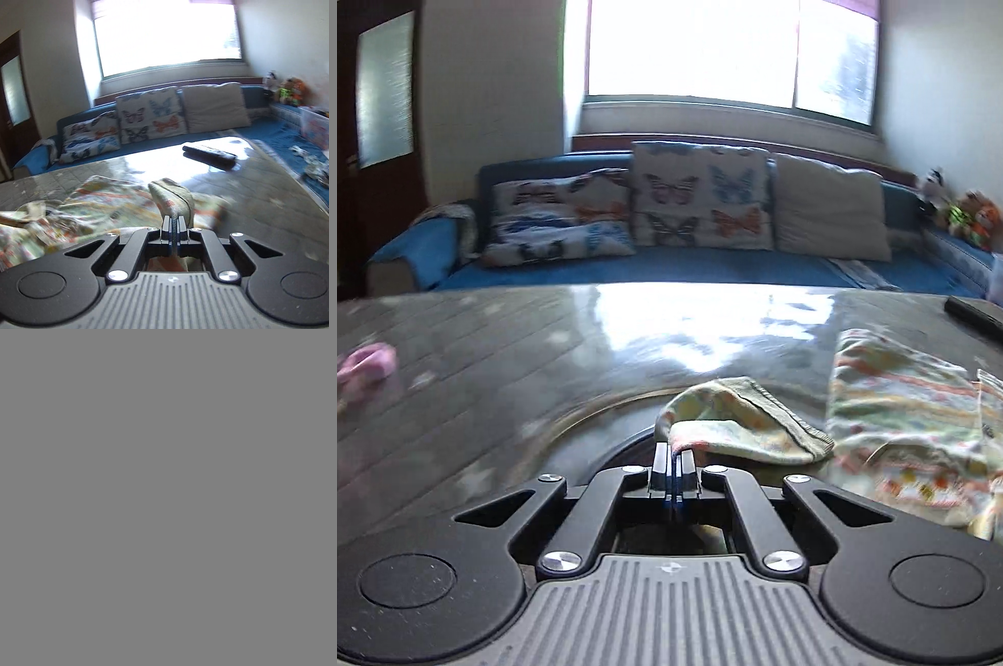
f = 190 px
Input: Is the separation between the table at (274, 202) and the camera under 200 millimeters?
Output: No.
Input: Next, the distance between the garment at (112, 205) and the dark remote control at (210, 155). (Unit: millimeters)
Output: 263 millimeters.
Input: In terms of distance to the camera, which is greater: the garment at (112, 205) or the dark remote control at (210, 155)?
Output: The dark remote control.
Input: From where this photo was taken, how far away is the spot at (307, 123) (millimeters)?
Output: 1062 millimeters.
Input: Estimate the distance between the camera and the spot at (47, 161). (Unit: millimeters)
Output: 1534 millimeters.
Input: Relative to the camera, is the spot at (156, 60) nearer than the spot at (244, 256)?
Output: No.
